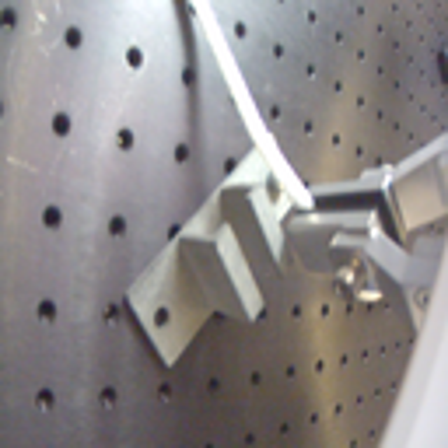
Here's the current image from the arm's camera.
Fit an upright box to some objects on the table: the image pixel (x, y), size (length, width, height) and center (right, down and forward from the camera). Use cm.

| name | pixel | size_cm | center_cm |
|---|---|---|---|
| gray plastic bracket | [204, 271] | [8.1, 3.0, 2.9] | [0.3, 0.8, 14.6] |

